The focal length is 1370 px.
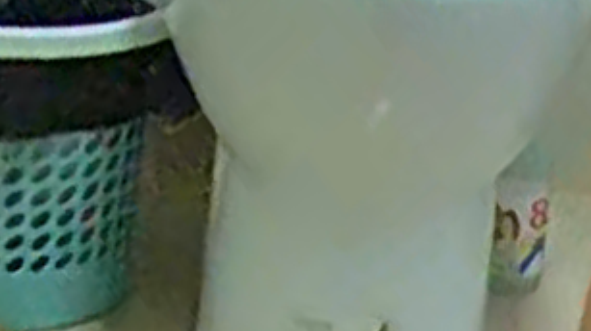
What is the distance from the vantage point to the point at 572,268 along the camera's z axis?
129.3cm

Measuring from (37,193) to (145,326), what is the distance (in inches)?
5.83

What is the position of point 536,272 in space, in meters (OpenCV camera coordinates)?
(0.227, 0.101, 1.278)

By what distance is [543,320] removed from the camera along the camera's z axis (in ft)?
4.23

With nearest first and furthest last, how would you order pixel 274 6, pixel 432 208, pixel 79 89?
pixel 274 6 < pixel 432 208 < pixel 79 89

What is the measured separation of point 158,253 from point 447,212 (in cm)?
28.7

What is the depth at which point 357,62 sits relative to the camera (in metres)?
0.91

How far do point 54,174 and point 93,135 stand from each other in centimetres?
4.3

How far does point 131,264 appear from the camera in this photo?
1.18m

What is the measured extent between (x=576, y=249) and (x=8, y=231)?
52.9cm

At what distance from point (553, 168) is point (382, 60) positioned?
0.41 m

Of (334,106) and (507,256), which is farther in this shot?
(507,256)

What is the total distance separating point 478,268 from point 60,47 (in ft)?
1.19

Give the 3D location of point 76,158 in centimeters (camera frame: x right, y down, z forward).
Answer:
(-17.4, -0.5, 112.1)

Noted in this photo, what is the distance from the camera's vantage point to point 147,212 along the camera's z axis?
3.854 feet

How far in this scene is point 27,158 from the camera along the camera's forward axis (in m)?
1.10

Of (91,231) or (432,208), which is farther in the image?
(91,231)

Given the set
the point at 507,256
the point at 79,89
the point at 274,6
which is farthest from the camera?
the point at 507,256

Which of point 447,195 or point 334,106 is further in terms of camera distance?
point 447,195

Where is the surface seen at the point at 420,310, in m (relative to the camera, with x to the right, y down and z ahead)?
(0.093, 0.109, 1.019)

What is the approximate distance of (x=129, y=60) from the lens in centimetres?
112.3

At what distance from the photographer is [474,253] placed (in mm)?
1051

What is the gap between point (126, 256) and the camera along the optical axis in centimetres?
117.5
